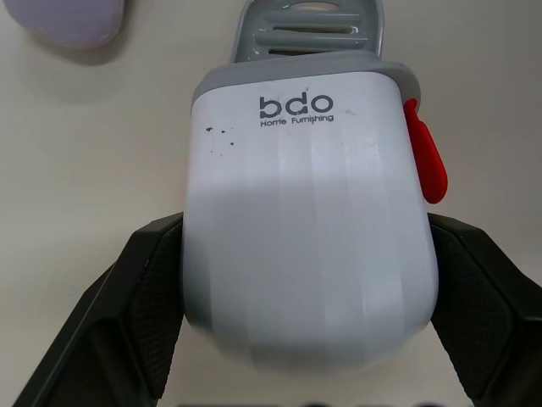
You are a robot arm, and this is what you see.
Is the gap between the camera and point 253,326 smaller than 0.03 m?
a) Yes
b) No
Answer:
b
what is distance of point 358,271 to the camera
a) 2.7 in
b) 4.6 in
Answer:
a
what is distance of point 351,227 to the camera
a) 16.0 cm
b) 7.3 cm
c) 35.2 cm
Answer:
b
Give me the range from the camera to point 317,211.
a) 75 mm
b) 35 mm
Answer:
a
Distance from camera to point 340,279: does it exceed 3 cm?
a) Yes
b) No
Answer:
a
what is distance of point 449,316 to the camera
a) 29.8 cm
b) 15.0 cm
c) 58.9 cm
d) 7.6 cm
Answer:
d
